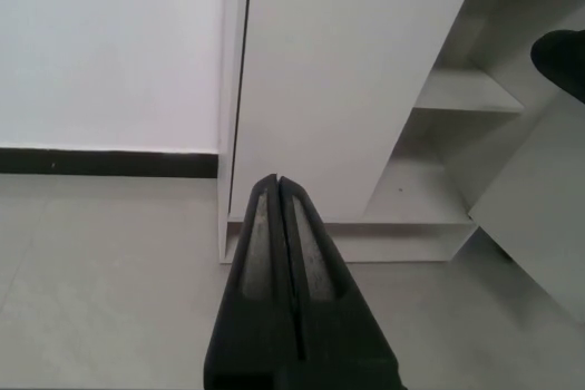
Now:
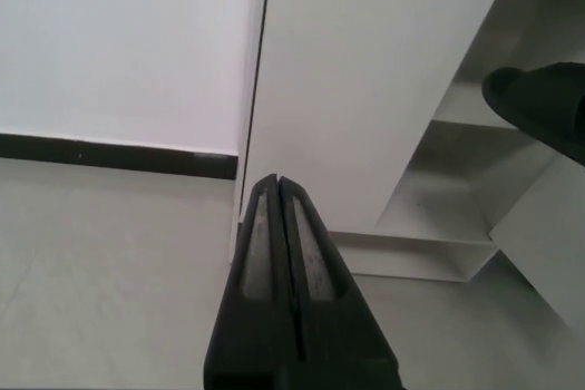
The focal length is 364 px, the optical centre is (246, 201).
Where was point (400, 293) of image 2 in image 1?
[388, 277]
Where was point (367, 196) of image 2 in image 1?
[352, 186]
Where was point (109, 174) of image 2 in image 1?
[86, 182]
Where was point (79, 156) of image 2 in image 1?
[53, 165]
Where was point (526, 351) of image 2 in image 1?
[508, 321]
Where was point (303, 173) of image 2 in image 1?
[290, 168]
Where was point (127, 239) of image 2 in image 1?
[112, 247]
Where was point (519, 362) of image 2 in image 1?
[503, 333]
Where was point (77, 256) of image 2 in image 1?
[61, 270]
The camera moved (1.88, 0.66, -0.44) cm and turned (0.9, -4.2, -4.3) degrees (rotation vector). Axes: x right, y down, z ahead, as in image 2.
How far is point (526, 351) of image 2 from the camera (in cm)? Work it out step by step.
In image 1: (508, 321)
Lens distortion: too large to triangulate
Depth by eye ≈ 54.4 cm
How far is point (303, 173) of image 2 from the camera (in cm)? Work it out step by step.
In image 1: (290, 168)
Lens distortion: small
Corrected for the turn = (290, 168) rotated by (-0.9, 4.2, 4.3) degrees = (319, 178)
Parallax in x = 319 - 303 = 16 px
Pixels from centre = 319 - 246 = 73 px
Depth = (focal length * move right - pixels from centre * move ahead) / parallax = (364 * 1.88 - 73 * (-0.44)) / 16 = (684.32 - (-32.12)) / 16 = 716.44 / 16 = 44.8 cm
